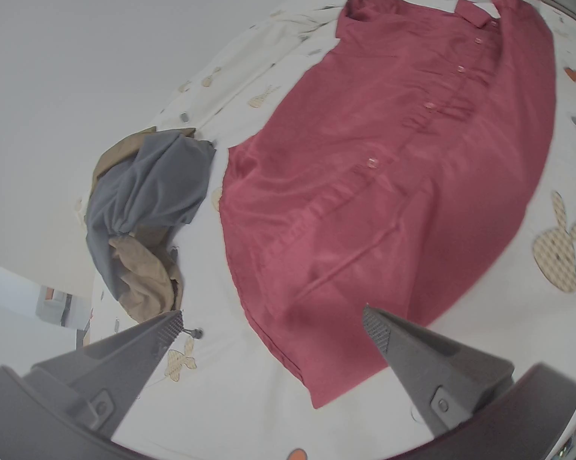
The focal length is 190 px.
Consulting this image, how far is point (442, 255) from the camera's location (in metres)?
0.13

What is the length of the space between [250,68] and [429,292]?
0.64 m

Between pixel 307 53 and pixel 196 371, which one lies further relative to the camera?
pixel 307 53

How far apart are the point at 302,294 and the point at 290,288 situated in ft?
0.04

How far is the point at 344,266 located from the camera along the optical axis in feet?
0.52

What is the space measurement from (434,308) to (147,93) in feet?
3.82

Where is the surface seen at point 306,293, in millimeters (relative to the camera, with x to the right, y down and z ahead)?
(16, 54, 164)

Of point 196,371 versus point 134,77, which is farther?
point 134,77

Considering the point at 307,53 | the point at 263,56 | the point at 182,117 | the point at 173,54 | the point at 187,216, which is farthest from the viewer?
the point at 173,54

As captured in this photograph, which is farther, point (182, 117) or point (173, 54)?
point (173, 54)

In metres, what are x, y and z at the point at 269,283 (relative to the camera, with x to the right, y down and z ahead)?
(-0.017, 0.051, 0.182)

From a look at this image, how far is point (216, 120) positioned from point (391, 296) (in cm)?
55.8

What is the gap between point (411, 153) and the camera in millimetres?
167

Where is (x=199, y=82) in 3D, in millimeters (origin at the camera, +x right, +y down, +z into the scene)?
(-287, -488, 494)

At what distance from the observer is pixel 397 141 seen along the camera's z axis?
18.0 centimetres

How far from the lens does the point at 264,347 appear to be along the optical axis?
0.569ft

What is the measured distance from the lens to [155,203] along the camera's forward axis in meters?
0.27

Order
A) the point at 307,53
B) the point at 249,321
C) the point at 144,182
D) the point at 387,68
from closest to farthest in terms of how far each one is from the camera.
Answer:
the point at 249,321 → the point at 387,68 → the point at 144,182 → the point at 307,53

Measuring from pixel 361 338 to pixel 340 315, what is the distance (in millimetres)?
24

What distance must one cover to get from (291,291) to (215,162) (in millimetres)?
308

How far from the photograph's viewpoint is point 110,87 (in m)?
0.53

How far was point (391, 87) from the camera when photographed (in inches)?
7.75

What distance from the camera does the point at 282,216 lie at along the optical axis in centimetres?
21.3
